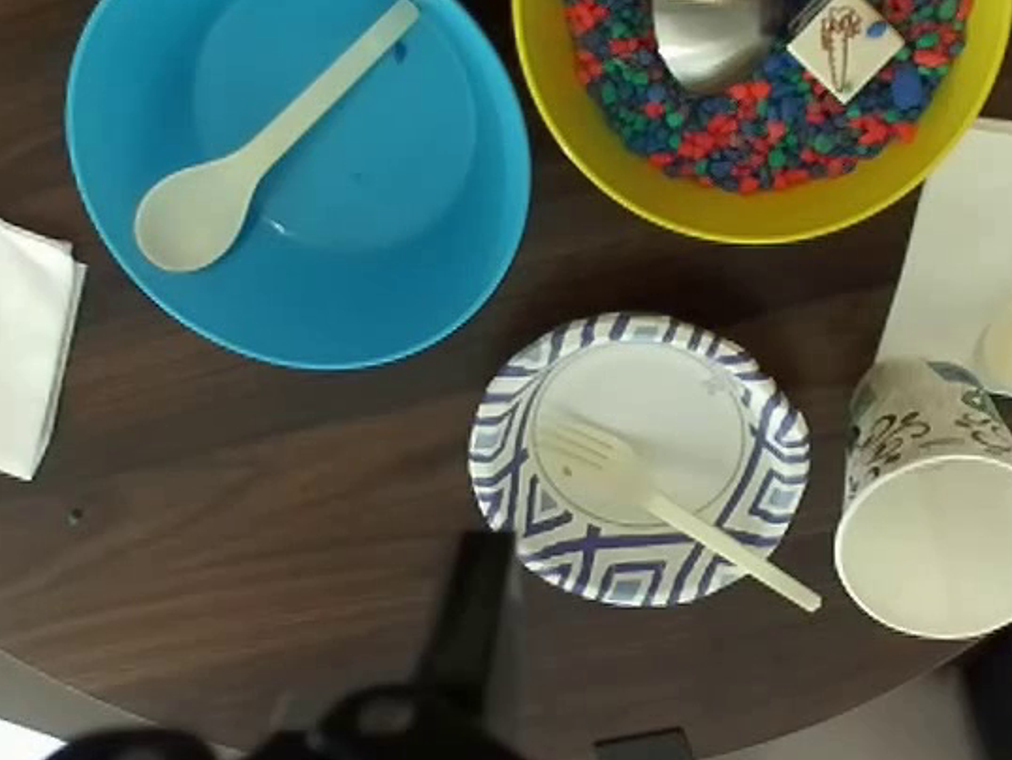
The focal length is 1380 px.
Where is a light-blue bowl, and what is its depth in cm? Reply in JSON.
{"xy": [362, 266], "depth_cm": 59.5}
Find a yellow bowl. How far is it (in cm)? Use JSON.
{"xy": [755, 219], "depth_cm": 53.3}
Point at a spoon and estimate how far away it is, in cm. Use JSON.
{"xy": [194, 205], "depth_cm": 55.9}
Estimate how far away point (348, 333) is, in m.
0.57
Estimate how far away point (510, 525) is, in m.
0.64
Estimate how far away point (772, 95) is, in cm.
52.1
